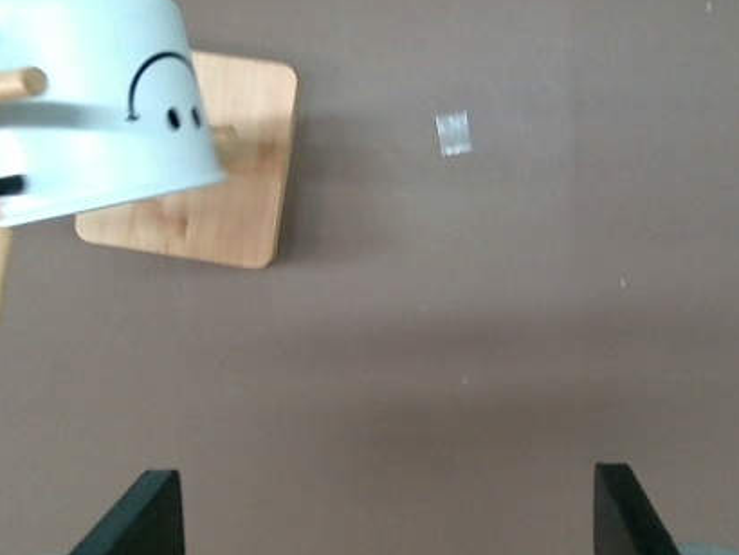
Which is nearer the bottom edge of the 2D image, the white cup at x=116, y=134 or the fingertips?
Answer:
The fingertips are closer to the bottom edge than the white cup at x=116, y=134.
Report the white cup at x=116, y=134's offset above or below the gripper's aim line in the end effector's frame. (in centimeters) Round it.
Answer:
It's 8 cm up.
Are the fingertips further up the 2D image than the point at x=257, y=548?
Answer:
Yes.
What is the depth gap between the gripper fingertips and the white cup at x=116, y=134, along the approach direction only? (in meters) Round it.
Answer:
0.10 m ahead.
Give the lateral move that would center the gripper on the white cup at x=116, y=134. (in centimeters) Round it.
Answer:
Roughly 11 cm left.
